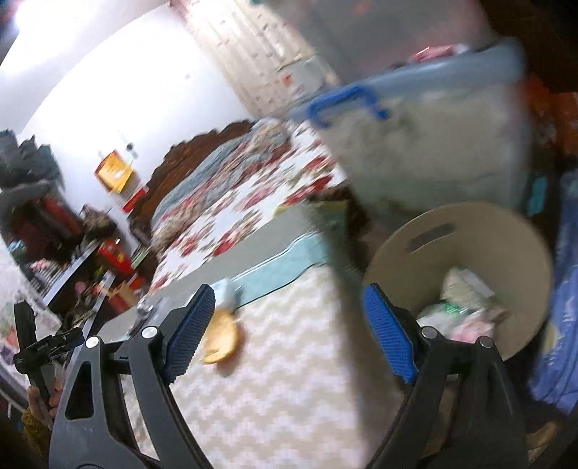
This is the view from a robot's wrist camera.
- Give the 3D distance separating the surface at (178, 239) and the surface at (181, 55). Report lengths in metres. Digits only.
= 2.17
- 2 meters: is the surface at (178, 239) farther than that from the camera?
= No.
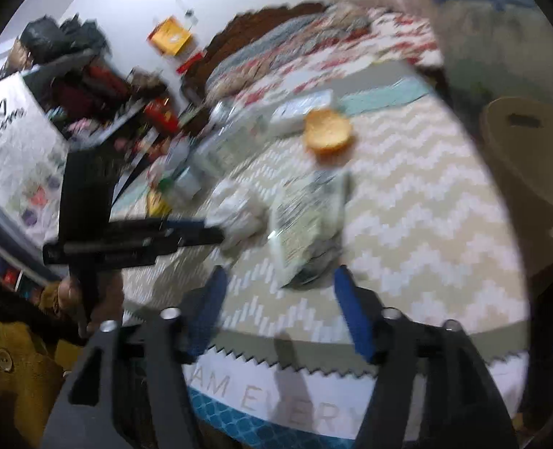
- Give the 3D distance separating the surface at (207, 69) and the surface at (414, 126). Report lengths in metres. Digits only.
= 2.39
- 0.1 meters: is the surface at (245, 231) farther than that from the camera?
= Yes.
